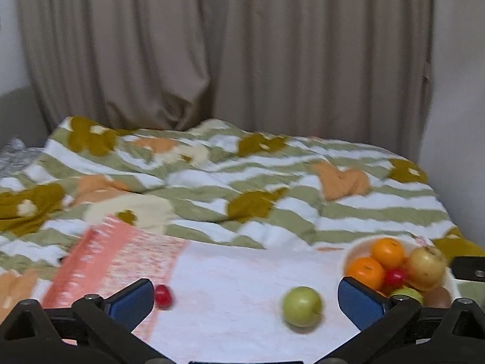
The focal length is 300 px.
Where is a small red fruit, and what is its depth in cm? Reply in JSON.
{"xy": [163, 296], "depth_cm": 38.8}
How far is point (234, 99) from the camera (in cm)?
141.6
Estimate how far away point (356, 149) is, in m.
1.294
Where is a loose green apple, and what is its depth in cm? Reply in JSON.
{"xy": [302, 306], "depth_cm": 35.0}
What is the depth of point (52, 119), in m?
1.385
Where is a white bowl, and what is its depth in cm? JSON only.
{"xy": [349, 254], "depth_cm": 44.0}
